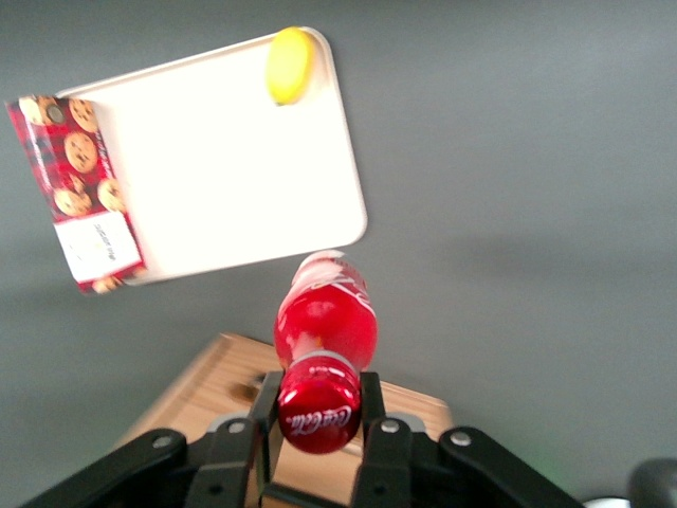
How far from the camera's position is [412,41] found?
16.93 inches

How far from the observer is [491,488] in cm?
8.6

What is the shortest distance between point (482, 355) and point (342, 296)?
0.41 m

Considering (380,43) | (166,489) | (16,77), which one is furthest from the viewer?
(16,77)

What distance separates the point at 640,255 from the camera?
1.558 ft

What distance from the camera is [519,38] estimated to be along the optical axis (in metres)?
0.42

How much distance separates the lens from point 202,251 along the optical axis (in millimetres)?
514

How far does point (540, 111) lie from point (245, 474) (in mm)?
468

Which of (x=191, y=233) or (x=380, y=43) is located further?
(x=191, y=233)

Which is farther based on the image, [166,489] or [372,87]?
[372,87]

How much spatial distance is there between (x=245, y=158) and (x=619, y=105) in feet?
1.36

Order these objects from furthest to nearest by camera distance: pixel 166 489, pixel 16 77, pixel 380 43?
pixel 16 77 > pixel 380 43 > pixel 166 489

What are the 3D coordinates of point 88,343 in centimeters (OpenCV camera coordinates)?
(-35.9, 12.5, 56.9)

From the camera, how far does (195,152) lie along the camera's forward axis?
48.0 centimetres

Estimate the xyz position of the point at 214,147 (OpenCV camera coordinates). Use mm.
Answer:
(-151, -125, 477)

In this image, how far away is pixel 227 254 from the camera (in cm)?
51.3

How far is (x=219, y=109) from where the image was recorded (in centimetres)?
46.4

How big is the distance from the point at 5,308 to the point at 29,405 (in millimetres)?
159

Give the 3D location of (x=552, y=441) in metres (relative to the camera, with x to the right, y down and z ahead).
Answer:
(0.288, 0.258, 0.556)

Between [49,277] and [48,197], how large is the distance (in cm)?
16.1

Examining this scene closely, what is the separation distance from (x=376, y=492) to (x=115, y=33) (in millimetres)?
543

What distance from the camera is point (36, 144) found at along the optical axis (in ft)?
1.38

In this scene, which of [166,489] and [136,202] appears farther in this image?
[136,202]
